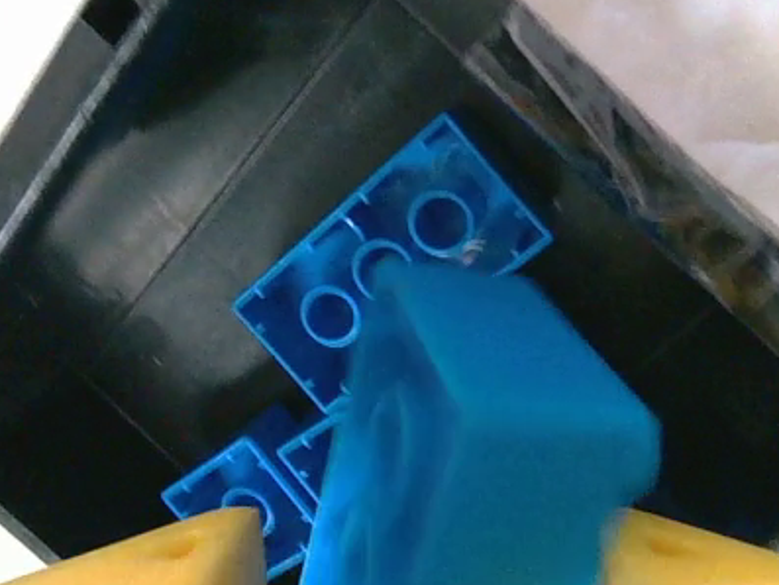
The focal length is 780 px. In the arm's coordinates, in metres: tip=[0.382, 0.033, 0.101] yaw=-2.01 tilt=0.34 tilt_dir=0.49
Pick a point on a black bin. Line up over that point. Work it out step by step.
Black bin: pixel (44, 169)
Where the gripper would land: (421, 545)
Gap right in the image ≈ -0.057 m
Gap up in the image ≈ 0.043 m
Image right, in the arm's axes = (cos(yaw), sin(yaw)) = (cos(-2.01), sin(-2.01)) = (-0.425, -0.905)
Image up, in the arm's axes = (-sin(yaw), cos(yaw)) = (0.905, -0.425)
Move = gap right × image right + gap up × image up = -0.057 × (-0.425, -0.905) + 0.043 × (0.905, -0.425) = (0.063, 0.033) m
New position = tip + move = (0.382, 0.033) + (0.063, 0.033) = (0.445, 0.066) m
Length of the move = √(0.063² + 0.033²) = 0.071 m
Lined up already (within 0.02 m)? 0.071 ≥ 0.02, so no
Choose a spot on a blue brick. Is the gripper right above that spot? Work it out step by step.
Blue brick: pixel (456, 501)
Where the gripper would land: (421, 545)
Gap right in the image ≈ 0.007 m
Gap up in the image ≈ 0.015 m
Image right, in the arm's axes = (cos(yaw), sin(yaw)) = (cos(-2.01), sin(-2.01)) = (-0.425, -0.905)
Image up, in the arm's axes = (-sin(yaw), cos(yaw)) = (0.905, -0.425)
Move = gap right × image right + gap up × image up = 0.007 × (-0.425, -0.905) + 0.015 × (0.905, -0.425) = (0.011, -0.013) m
New position = tip + move = (0.382, 0.033) + (0.011, -0.013) = (0.393, 0.020) m
Length of the move = √(0.011² + (-0.013)²) = 0.017 m
Lined up (within 0.02 m)? 0.017 < 0.02, so yes
